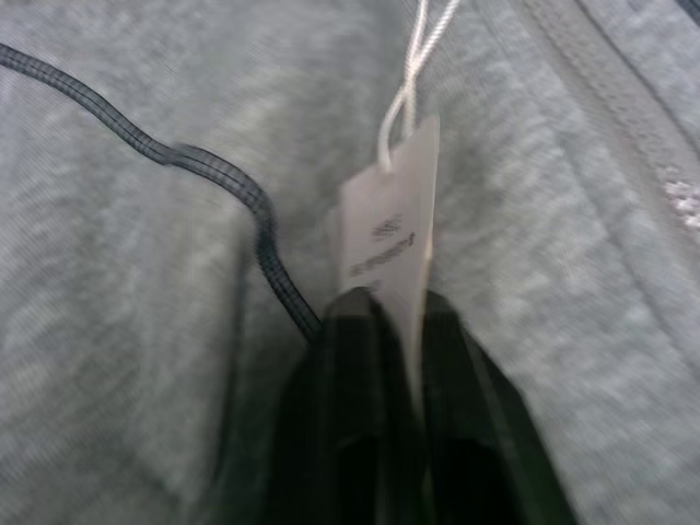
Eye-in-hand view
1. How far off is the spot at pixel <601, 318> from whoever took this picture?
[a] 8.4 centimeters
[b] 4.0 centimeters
[a] 8.4 centimeters
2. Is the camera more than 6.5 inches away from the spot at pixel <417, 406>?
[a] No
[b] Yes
[a] No
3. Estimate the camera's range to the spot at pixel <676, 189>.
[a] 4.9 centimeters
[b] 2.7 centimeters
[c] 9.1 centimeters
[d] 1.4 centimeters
[c] 9.1 centimeters
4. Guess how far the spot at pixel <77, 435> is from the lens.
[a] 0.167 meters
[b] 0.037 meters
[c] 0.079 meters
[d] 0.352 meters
[c] 0.079 meters
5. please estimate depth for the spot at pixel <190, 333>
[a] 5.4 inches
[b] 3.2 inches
[b] 3.2 inches
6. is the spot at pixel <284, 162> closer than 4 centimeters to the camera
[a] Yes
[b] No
[b] No
